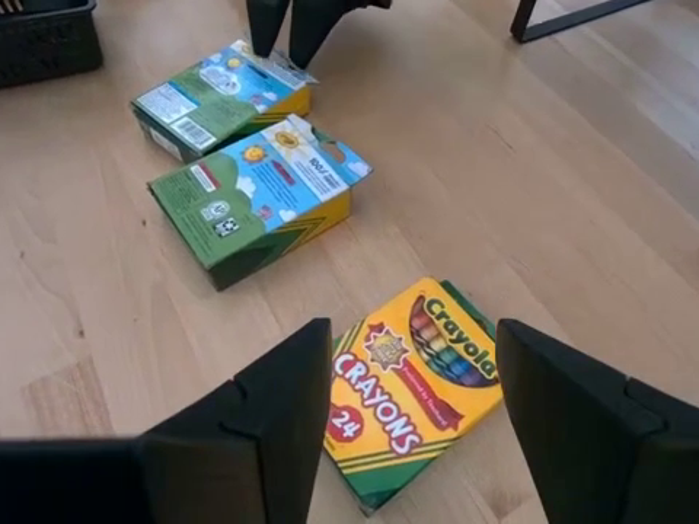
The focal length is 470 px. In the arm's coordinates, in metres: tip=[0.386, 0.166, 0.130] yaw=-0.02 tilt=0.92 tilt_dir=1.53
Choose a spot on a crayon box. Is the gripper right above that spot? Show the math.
Crayon box: at (408, 386)
Where the gripper would land: (392, 444)
Error right in the image ≈ 0.008 m
Error up in the image ≈ 0.027 m
Image right, in the arm's axes = (cos(yaw), sin(yaw)) = (cos(-0.02), sin(-0.02)) = (1.000, -0.020)
Image up, in the arm's axes = (-sin(yaw), cos(yaw)) = (0.020, 1.000)
Move = error right * image right + error up * image up = 0.008 * (1.000, -0.020) + 0.027 * (0.020, 1.000) = (0.009, 0.027) m
Goal = tip + move = (0.386, 0.166) + (0.009, 0.027) = (0.395, 0.193) m
Distance to move = sqrt(0.009^2 + 0.027^2) = 0.028 m
Lined up (within 0.02 m)? 0.028 >= 0.02, so no
